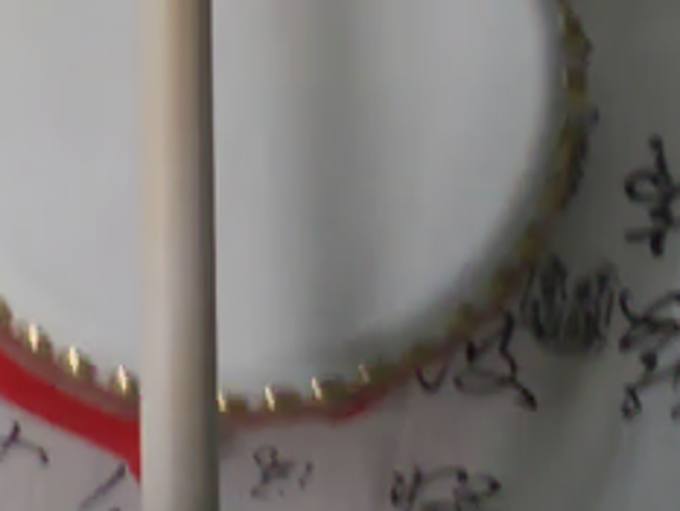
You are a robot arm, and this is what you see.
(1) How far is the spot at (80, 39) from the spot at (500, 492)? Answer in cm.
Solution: I get 20.8 cm.
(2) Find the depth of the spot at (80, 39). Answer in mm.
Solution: That's 292 mm.
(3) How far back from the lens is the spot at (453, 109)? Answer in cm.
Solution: Estimated at 30.5 cm.
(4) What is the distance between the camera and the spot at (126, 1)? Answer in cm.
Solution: It's about 29.3 cm away.
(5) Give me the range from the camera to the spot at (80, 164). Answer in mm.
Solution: Looks like 291 mm.
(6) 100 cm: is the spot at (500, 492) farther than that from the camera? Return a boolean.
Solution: false
